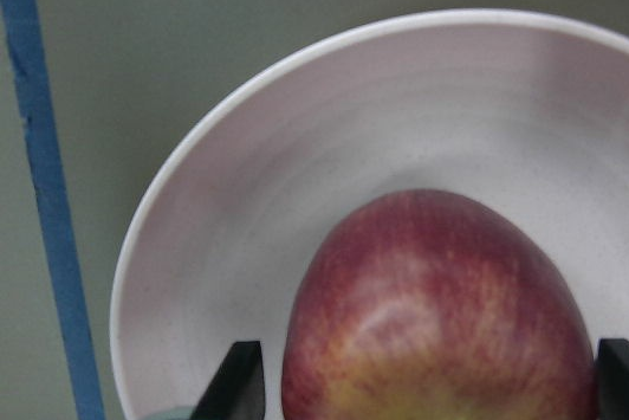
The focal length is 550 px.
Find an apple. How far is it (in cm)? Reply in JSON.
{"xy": [440, 383], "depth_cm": 10.3}
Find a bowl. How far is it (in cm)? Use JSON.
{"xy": [552, 120], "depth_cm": 15.0}
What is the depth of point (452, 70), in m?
0.139
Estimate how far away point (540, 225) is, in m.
0.167
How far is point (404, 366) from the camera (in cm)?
10.3
